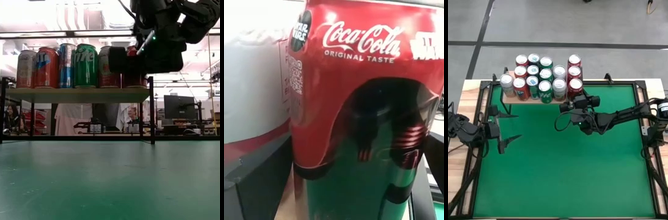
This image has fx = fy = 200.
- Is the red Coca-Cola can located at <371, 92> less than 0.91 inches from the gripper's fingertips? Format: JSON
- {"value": false}
